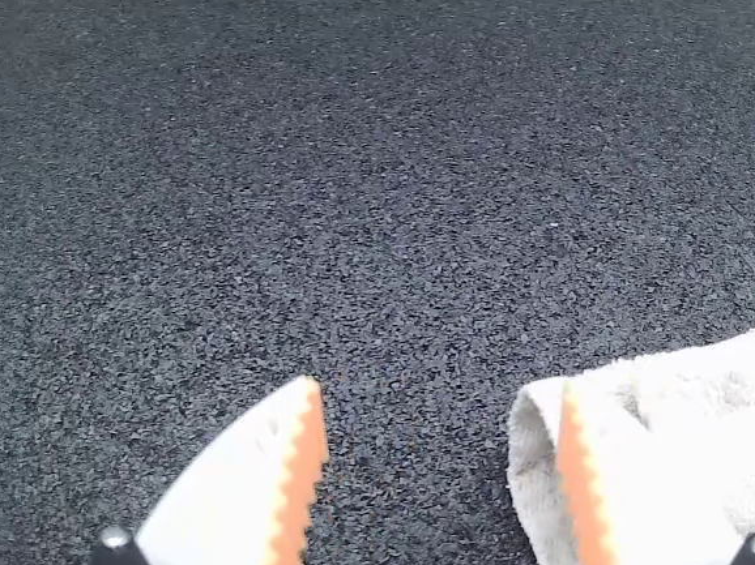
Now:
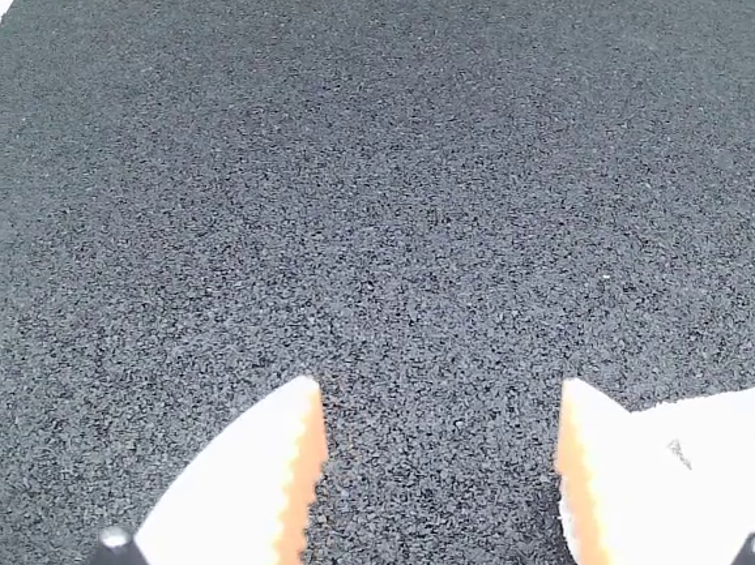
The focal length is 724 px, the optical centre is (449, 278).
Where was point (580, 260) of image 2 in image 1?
[525, 207]
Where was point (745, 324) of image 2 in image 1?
[708, 273]
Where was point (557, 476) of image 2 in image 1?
[504, 442]
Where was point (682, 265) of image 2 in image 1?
[638, 211]
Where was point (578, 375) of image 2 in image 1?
[525, 332]
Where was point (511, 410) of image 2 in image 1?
[451, 369]
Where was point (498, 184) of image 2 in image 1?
[436, 131]
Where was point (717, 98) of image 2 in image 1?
[674, 40]
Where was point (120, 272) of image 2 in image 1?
[48, 239]
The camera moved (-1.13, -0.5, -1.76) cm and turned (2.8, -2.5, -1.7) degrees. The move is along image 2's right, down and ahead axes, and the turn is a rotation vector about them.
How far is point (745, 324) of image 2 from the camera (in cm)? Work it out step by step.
Match in image 1: (708, 273)
Lens distortion: too large to triangulate
Estimated depth ≈ 26.1 cm
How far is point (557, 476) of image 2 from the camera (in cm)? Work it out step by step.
Match in image 1: (504, 442)
Lens distortion: too large to triangulate
Estimated depth ≈ 22.0 cm
